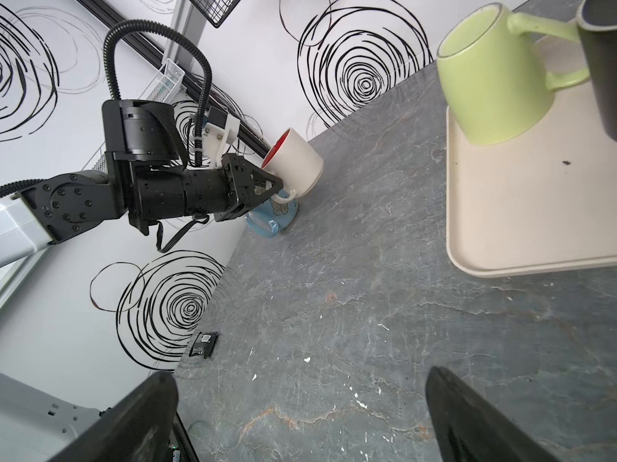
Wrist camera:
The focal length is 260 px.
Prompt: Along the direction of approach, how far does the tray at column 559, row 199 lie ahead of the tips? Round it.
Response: Looks like 14 cm.

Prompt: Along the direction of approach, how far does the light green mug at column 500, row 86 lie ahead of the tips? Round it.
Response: Looks like 22 cm.

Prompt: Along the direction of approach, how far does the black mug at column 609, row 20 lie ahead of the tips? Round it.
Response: Looks like 13 cm.

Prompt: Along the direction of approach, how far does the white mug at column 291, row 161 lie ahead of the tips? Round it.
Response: Looks like 35 cm.

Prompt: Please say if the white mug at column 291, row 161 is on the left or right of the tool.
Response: Hmm, left.

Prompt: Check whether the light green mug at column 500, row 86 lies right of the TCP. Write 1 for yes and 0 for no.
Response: 1

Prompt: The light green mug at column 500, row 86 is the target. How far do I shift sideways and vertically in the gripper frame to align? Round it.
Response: It's 19 cm to the right and 9 cm up in the gripper's frame.

